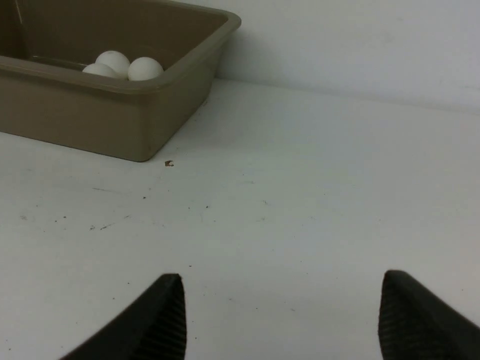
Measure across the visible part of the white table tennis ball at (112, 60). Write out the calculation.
Actual size ~ 3.5 cm
Edge pixels: (101, 53), (128, 70)
Apparent size = sqrt((128 - 101)**2 + (70 - 53)**2) = 32 px
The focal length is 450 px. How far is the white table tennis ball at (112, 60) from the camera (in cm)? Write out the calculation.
Depth = focal length * actual size / apparent size = 450 * 3.5 / 32 = 49.2 cm
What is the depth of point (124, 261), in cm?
32.4
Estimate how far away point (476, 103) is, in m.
0.570
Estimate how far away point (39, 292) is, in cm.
29.7
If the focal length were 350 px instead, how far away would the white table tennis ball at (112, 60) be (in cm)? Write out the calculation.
Depth = focal length * actual size / apparent size = 350 * 3.5 / 32 = 38.3 cm
